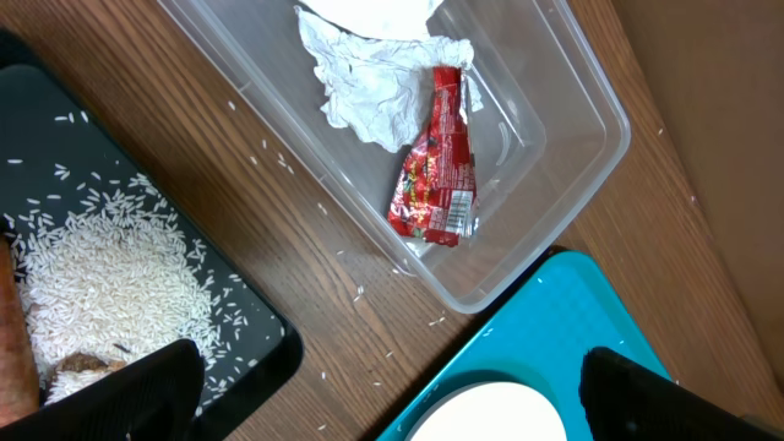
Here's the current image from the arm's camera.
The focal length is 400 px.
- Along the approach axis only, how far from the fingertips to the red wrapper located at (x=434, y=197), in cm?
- 22.0 centimetres.
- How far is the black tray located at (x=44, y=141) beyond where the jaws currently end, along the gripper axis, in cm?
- 17.0 centimetres forward.
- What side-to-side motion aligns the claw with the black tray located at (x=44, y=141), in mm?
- Maybe 216 millimetres left.
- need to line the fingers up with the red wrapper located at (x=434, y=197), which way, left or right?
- The red wrapper located at (x=434, y=197)? right.
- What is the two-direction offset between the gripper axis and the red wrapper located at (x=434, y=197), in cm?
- It's 3.3 centimetres right and 4.9 centimetres down in the gripper's frame.
